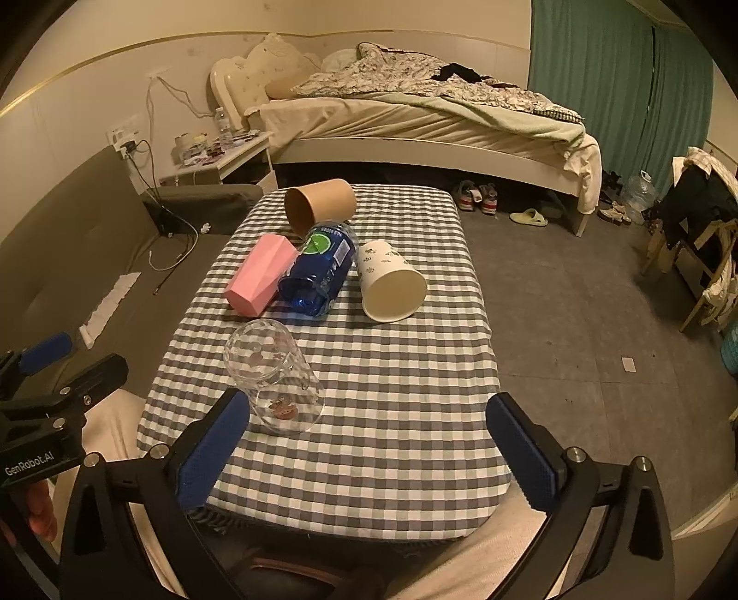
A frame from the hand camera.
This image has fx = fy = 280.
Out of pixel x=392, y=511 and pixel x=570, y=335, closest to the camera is pixel x=392, y=511.
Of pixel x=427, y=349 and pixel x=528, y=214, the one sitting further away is pixel x=528, y=214.
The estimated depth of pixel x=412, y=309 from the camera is 12.6 in.
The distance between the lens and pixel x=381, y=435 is 9.4 in.
